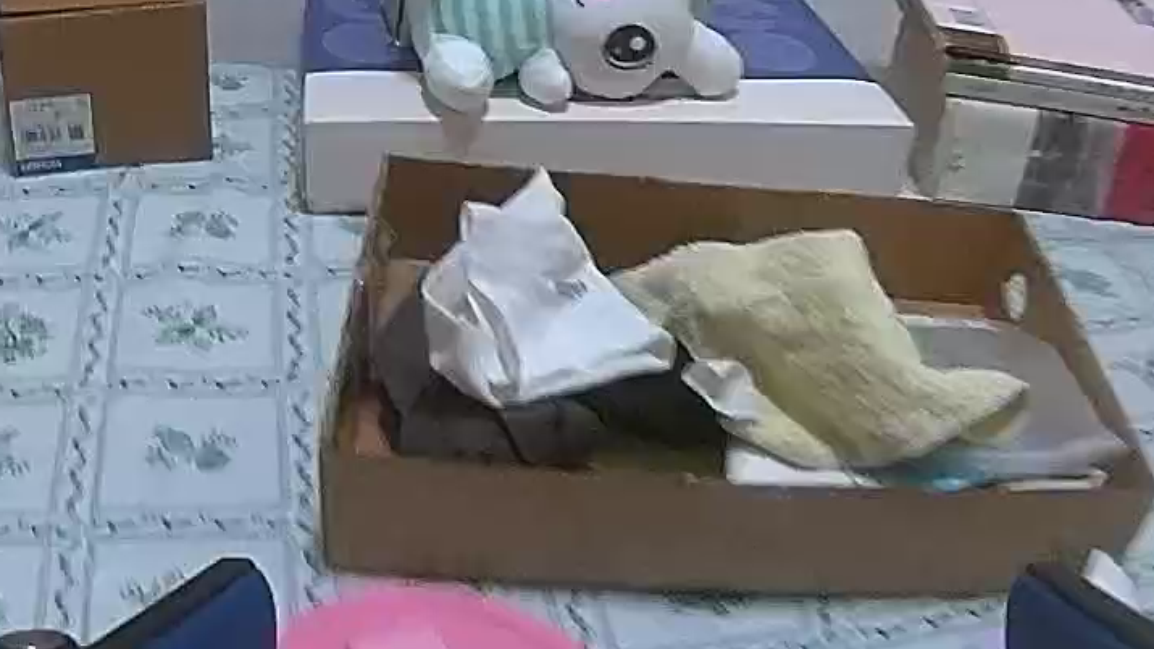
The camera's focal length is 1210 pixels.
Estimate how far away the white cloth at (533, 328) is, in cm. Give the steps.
Actual size ≈ 8.0 cm
Edge pixels: (460, 231), (581, 393)
Size in the image = sqrt((581 - 460)^2 + (393 - 231)^2) = 202 px
Distance from the camera = focal length * actual size / size in the image = 1210 * 8.0 / 202 = 47.9 cm
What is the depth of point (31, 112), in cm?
61.7
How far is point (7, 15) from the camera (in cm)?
58.2
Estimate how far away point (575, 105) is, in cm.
66.8
